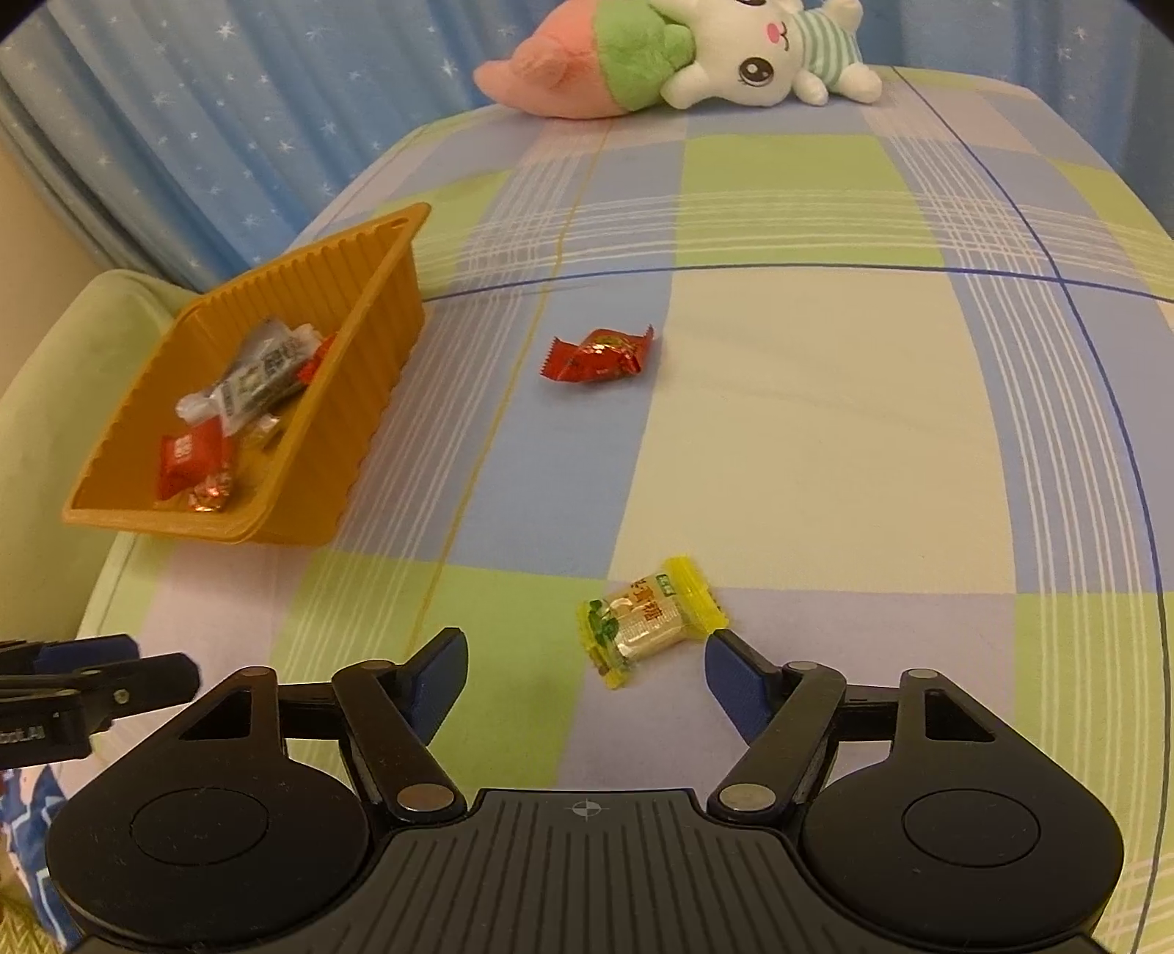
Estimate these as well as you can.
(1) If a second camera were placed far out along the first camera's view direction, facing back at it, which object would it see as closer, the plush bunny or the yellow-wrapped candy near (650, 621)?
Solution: The plush bunny
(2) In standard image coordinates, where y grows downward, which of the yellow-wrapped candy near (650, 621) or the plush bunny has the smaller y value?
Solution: The plush bunny
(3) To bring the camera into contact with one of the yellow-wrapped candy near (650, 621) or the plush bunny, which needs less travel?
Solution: The yellow-wrapped candy
